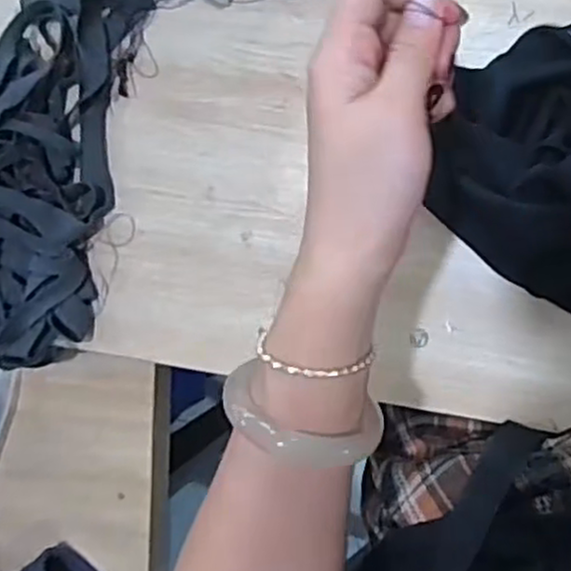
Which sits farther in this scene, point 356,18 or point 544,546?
point 544,546

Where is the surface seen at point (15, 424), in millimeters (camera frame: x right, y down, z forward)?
(-185, 95, 581)

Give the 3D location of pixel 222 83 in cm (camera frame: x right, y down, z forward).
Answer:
(-3.8, -13.2, 46.3)

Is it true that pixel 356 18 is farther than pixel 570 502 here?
No

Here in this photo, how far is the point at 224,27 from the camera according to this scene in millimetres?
457

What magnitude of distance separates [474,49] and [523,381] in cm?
20.5

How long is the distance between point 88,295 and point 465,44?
0.29 meters

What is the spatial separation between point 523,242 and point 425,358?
101 millimetres

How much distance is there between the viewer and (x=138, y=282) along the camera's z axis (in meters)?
0.50

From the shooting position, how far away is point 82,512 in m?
0.57

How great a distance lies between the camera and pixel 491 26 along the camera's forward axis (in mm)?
402

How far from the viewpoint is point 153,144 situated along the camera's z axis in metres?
0.48

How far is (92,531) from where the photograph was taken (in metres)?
0.57

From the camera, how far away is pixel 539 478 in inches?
14.80

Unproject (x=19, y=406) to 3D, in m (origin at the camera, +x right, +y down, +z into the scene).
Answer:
(-0.183, 0.082, 0.580)

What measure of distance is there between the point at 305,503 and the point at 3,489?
0.34 m

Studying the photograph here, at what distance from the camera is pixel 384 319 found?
44.3cm

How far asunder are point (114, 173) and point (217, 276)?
0.10 meters

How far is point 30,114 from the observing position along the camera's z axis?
481 millimetres

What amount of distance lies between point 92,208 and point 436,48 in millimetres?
284
